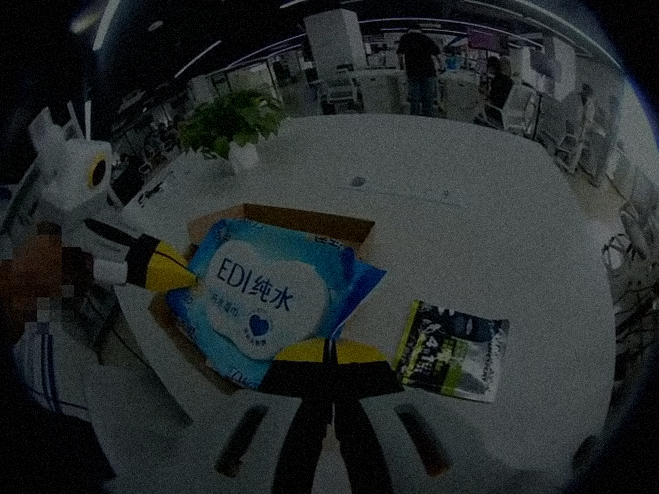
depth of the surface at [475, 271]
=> About 292 mm.
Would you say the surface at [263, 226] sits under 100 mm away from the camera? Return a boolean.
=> false
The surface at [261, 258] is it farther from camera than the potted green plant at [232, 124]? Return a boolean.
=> false
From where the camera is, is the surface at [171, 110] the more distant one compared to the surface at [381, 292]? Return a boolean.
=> true
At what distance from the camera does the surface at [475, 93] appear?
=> Depth: 1736 mm.
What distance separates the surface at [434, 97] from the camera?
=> 2002 mm or so.
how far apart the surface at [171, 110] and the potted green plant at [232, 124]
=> About 6810 mm.
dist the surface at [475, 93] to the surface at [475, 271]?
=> About 2851 mm, straight-line.
